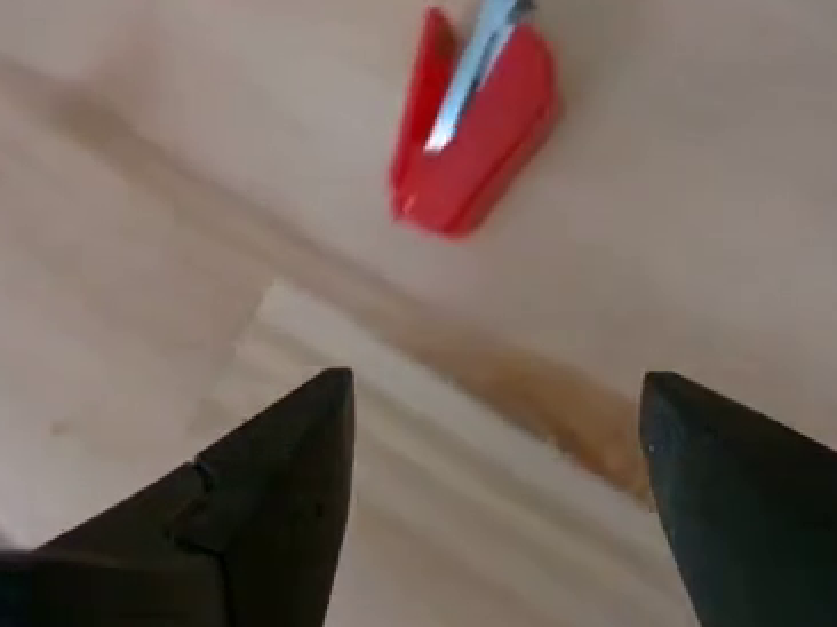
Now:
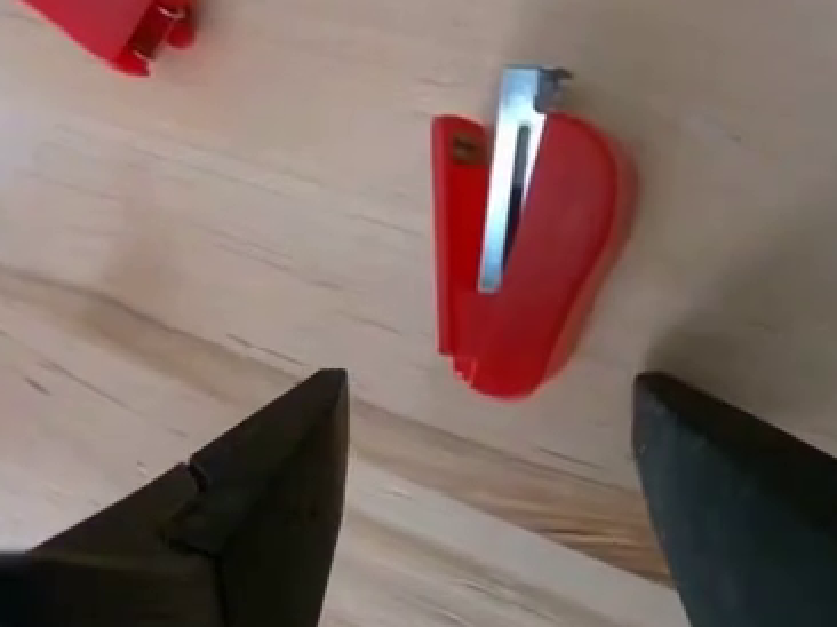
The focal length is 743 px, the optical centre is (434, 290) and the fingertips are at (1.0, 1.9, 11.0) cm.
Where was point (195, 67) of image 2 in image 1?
out of view
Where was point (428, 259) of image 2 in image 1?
[396, 112]
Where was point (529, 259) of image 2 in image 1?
[471, 134]
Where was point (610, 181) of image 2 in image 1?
[547, 88]
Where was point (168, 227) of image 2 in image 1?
[162, 44]
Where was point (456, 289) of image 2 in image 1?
[411, 142]
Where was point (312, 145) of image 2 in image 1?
[315, 7]
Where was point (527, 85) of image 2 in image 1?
[504, 4]
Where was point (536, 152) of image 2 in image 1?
[499, 53]
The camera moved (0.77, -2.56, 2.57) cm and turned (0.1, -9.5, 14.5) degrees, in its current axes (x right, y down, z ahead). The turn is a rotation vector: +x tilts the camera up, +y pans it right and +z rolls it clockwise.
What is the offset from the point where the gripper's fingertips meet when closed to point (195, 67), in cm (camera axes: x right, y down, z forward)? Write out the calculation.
In image 1: out of view, so can't triangulate
Depth ~ 12.7 cm
Right of the camera = (x - centre x) * depth / focal length = (195 - 434) * 12.7 / 743 = -4.1 cm
Down from the camera = (y - centre y) * depth / focal length = (67 - 290) * 12.7 / 743 = -3.8 cm
Offset = (right, down, depth) - fingertips = (-4.1, -3.8, 12.7) - (1.0, 1.9, 11.0) = (-5.1, -5.7, 1.7) cm
Between the fingers? no
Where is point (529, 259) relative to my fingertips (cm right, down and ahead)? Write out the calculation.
In image 1: (471, 134)
Lens distortion: small
With the camera's turn undone = (471, 134) rotated by (-0.1, 9.5, -14.5) degrees = (554, 113)
Disparity in y = 113 - 259 = -146 px
Pixels from centre = 113 - 290 = -177 px
Depth = (focal length * move down - pixels from centre * move ahead) / disparity = (743 * (-2.56) - (-177) * 2.57) / (-146) = (-1902.08 - (-454.89)) / (-146) = -1447.19 / (-146) = 9.9 cm
Right of the camera = (x - centre x) * depth / focal length = (529 - 434) * 9.9 / 743 = 1.3 cm
Down from the camera = (y - centre y) * depth / focal length = (259 - 290) * 9.9 / 743 = -0.4 cm
Offset = (right, down, depth) - fingertips = (1.3, -0.4, 9.9) - (1.0, 1.9, 11.0) = (0.3, -2.3, -1.1) cm
Between the fingers? no
